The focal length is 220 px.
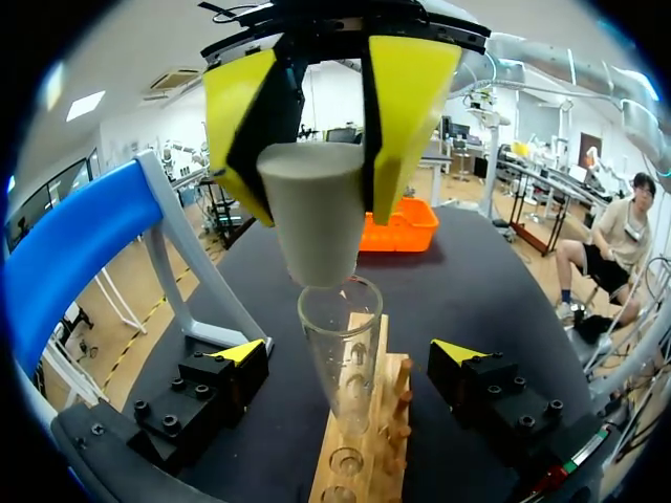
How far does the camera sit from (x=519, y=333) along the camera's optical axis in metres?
0.25

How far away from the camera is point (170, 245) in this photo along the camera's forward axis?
2.31 metres

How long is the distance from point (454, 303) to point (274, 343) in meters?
0.27

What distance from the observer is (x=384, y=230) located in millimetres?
405

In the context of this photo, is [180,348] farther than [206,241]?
No

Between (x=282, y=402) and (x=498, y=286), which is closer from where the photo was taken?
(x=282, y=402)

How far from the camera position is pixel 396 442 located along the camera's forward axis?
0.15 meters

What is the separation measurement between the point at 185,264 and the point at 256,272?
2.12 m

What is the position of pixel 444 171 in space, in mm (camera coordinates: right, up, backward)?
(2158, 2005, -4297)

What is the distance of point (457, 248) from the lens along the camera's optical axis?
17.40 inches

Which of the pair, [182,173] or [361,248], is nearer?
[361,248]

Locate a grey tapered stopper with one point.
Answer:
[316, 214]

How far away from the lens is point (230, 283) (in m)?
0.39

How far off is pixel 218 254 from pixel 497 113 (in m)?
3.03

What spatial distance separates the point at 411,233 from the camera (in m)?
0.40

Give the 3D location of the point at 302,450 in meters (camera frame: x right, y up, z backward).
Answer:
(-0.044, -0.190, -0.161)

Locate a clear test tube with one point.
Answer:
[342,351]

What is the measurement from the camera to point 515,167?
66.38 inches

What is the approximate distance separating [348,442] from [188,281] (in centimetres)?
210.9
